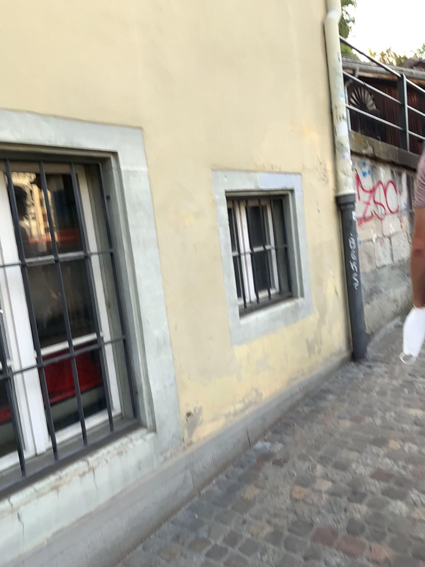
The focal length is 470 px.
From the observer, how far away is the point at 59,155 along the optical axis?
198 cm

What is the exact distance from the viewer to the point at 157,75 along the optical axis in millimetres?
2357

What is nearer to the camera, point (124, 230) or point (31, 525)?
point (31, 525)

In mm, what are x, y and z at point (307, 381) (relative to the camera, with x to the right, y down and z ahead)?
(692, 727, 3479)

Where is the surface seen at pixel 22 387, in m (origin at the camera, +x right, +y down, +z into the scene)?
(-0.81, 0.45, 2.00)

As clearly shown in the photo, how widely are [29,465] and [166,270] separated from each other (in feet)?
3.48

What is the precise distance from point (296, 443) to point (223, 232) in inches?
51.8

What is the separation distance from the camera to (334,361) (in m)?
3.76

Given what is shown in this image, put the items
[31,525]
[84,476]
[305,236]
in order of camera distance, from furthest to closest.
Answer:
1. [305,236]
2. [84,476]
3. [31,525]

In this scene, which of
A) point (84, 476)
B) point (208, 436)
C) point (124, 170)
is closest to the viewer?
point (84, 476)

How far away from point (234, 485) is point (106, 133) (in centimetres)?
187

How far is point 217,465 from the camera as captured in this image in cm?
259

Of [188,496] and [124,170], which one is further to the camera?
[188,496]

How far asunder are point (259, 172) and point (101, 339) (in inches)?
59.0

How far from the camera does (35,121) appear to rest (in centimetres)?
184

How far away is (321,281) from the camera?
144 inches

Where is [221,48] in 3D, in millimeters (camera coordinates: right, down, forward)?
(47, -1362, 2773)

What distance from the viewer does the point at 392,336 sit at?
4.57m

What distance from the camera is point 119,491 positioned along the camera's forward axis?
6.91ft

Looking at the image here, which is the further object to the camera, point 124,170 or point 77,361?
point 77,361

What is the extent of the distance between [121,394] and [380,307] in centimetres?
313

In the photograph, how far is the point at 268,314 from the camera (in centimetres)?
312

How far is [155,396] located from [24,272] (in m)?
0.84
